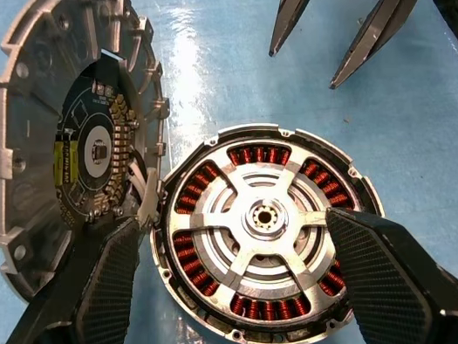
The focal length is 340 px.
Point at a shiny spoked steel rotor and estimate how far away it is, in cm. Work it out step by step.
Position in the image: (244, 252)
Edges: (231, 339), (293, 131)
Span in pixels = √((293 − 231)² + (339 − 131)²) = 217 px
Actual span ≈ 9.2 cm
Distance from the camera = focal length × actual span / span in pixels = 340 × 9.2 / 217 = 14.4 cm
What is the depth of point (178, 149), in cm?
19.4
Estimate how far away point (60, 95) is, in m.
0.083
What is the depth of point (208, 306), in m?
0.127
